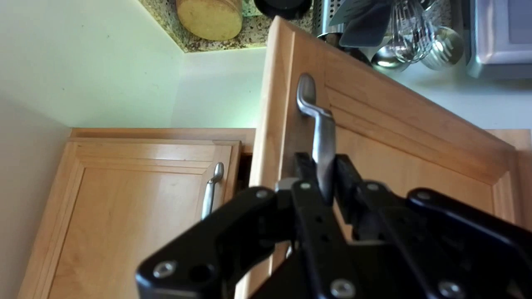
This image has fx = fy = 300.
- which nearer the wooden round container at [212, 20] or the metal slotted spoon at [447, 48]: metal slotted spoon
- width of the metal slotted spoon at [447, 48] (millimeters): 62
